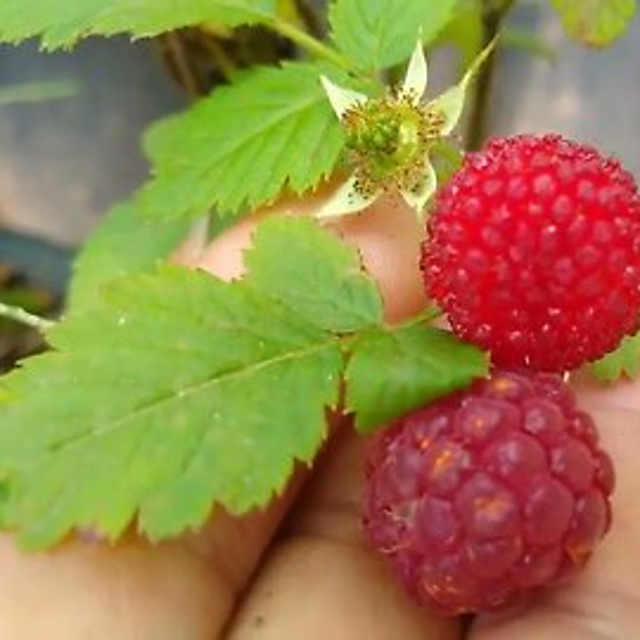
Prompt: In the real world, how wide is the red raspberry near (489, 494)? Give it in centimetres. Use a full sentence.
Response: Side to side, the width of the red raspberry near (489, 494) is about 2.0 cm.

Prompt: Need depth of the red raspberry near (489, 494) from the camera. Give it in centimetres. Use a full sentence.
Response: Measured from the camera, the red raspberry near (489, 494) is 19.2 cm away.

